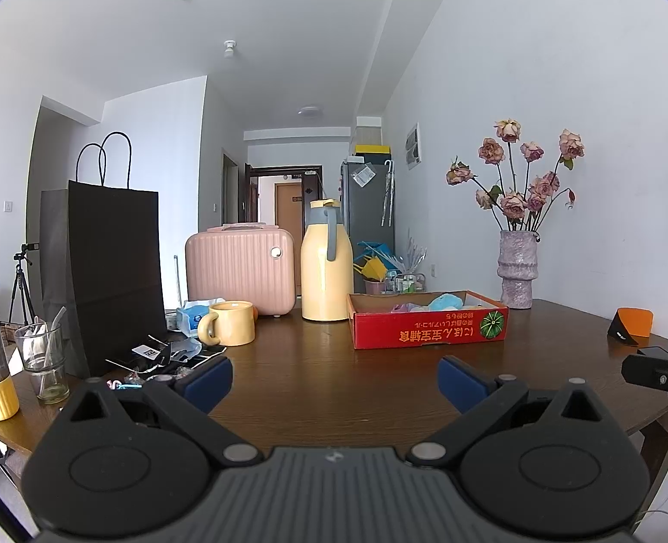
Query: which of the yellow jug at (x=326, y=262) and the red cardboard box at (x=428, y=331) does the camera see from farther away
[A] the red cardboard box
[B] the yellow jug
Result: B
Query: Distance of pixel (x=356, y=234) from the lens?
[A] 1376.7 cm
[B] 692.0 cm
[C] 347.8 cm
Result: C
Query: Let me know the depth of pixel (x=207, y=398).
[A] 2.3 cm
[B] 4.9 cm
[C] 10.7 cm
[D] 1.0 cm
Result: C
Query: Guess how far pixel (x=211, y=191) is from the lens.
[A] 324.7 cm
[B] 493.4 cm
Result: A
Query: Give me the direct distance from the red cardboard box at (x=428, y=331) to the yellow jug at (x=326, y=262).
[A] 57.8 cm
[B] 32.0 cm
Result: B
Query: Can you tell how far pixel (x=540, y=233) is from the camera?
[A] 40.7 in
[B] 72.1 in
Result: A
